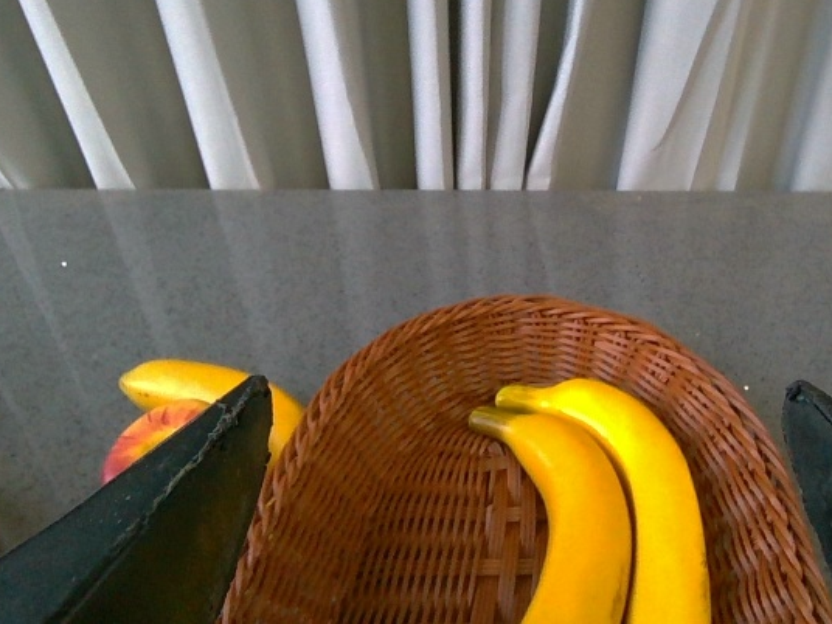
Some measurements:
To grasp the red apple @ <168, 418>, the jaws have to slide left.
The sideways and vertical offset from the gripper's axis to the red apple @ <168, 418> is 182 mm left and 181 mm down.
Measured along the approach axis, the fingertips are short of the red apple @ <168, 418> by 178 mm.
